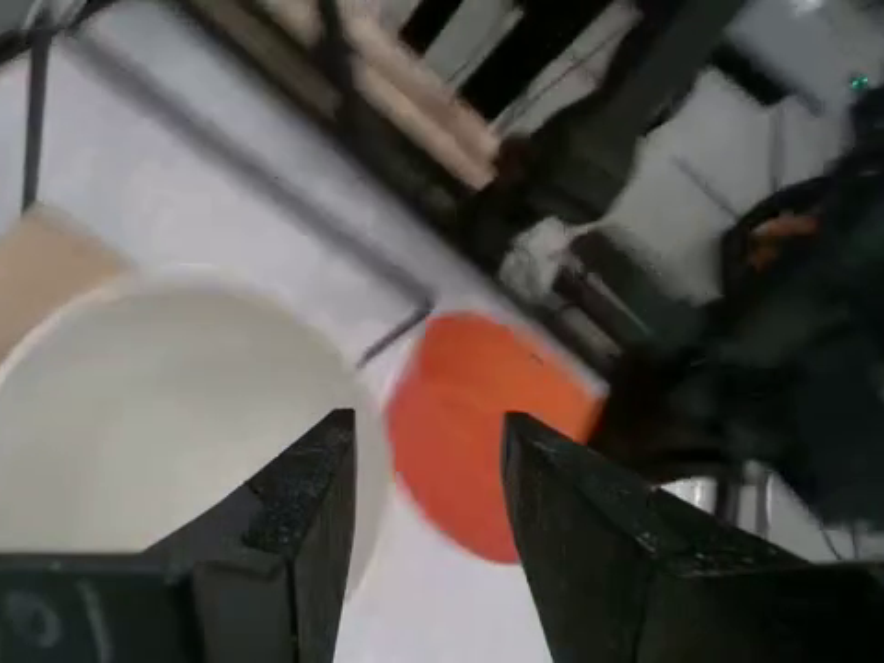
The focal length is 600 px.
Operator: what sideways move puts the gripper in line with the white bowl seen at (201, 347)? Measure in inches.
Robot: left: 3 inches
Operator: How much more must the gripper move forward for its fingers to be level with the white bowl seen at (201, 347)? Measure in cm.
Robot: 15 centimeters
